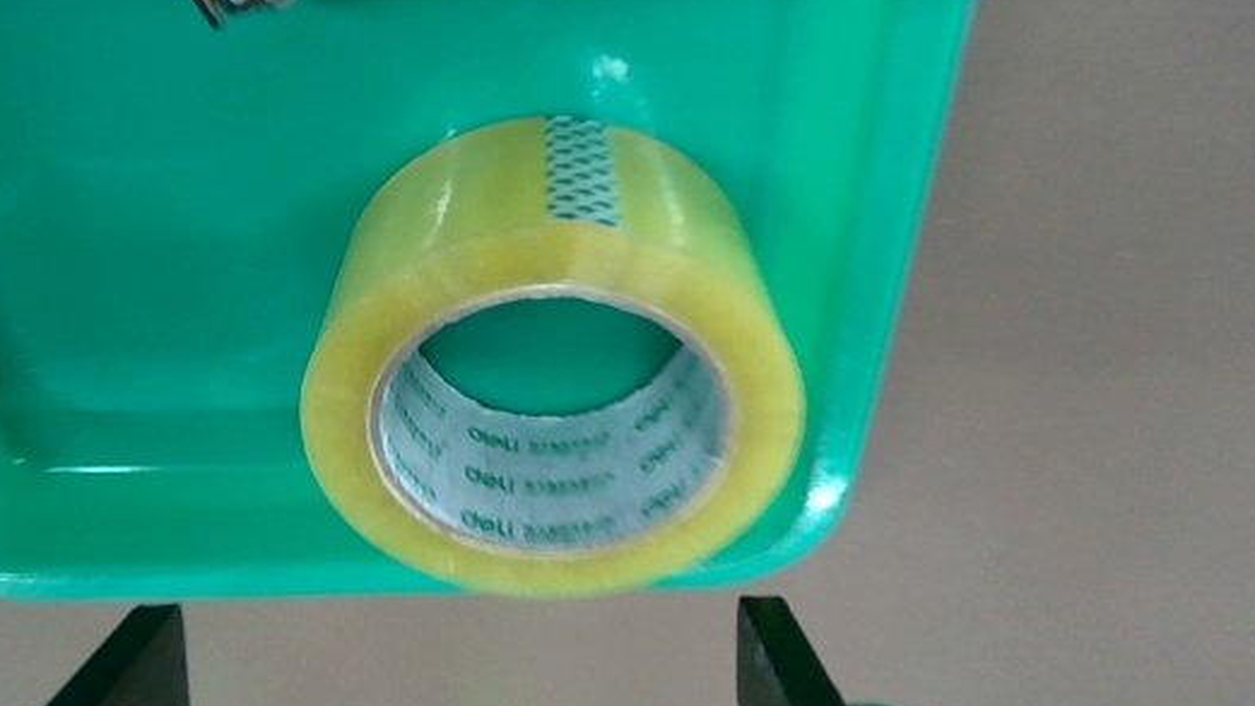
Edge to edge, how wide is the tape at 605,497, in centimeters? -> Maybe 10.7 cm.
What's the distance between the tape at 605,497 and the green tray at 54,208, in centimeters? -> It comes to 15.6 cm.
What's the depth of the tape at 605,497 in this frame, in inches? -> The camera is 9.5 in from the tape at 605,497.
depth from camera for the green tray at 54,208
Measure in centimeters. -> It's 22.9 cm away.
